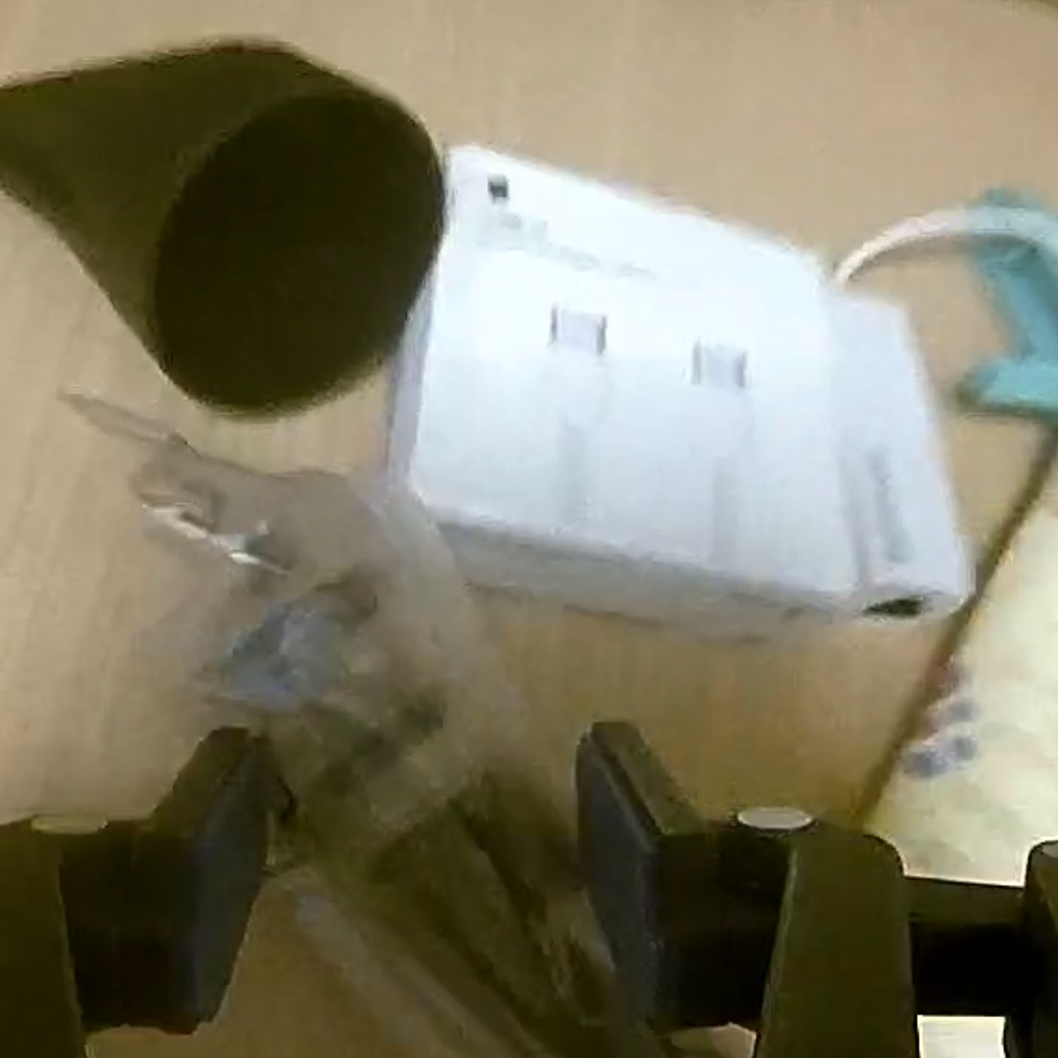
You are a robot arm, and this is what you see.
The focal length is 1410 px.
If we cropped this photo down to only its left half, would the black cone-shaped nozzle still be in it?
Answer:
Yes.
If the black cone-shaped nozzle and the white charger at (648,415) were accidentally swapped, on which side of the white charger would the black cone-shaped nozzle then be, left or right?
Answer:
Right.
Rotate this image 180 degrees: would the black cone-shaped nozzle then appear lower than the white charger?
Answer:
Yes.
